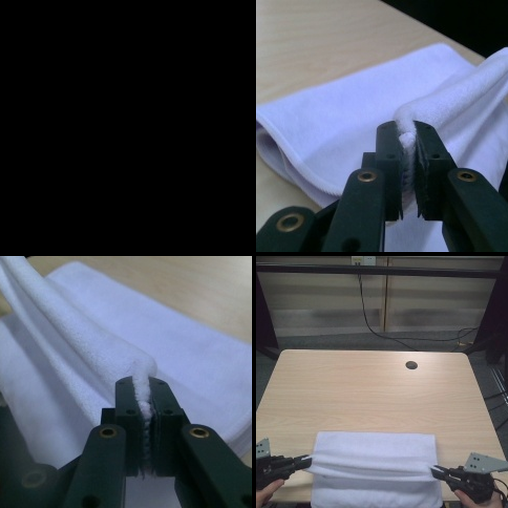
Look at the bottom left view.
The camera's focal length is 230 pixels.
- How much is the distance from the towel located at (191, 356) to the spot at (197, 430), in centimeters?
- Roughly 15.7 centimeters.
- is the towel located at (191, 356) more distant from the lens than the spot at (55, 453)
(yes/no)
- Yes.
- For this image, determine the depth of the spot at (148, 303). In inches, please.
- Roughly 11.7 inches.
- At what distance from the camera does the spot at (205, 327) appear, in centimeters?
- Roughly 24.0 centimeters.
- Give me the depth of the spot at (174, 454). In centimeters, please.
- Roughly 7.5 centimeters.
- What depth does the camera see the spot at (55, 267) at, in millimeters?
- Roughly 472 millimeters.
